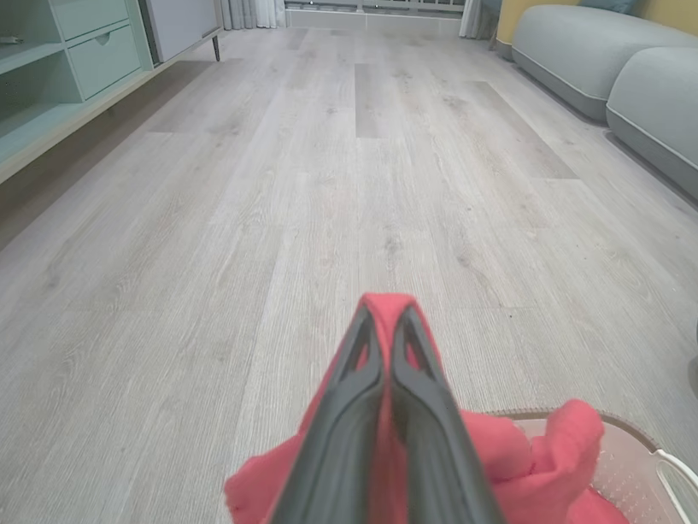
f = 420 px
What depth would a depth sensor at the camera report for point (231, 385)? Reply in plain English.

It's 28.0 inches away.

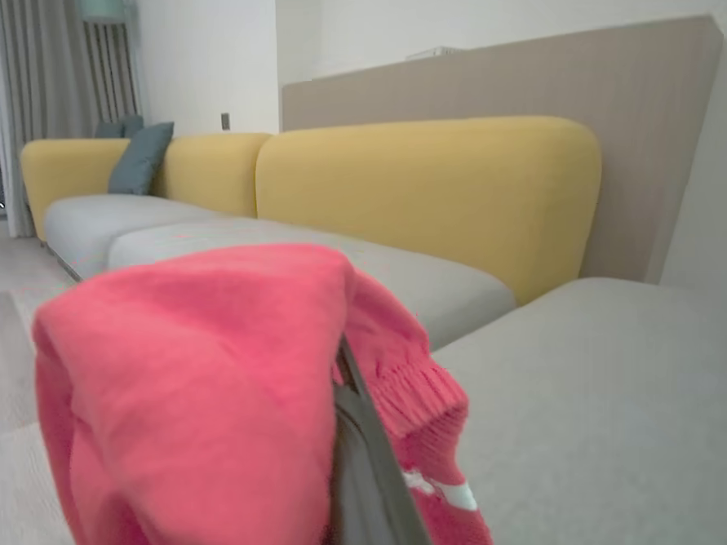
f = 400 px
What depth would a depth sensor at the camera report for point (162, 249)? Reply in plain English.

It's 41.2 inches away.

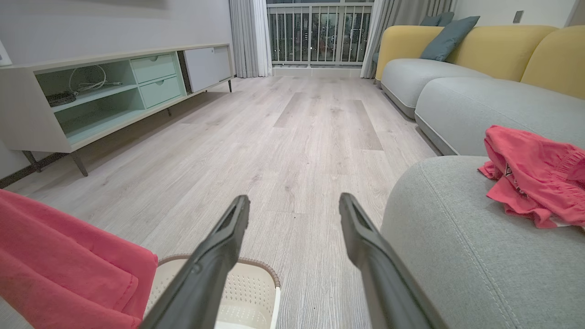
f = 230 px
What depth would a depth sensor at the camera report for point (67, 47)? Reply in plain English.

It's 51.3 inches away.

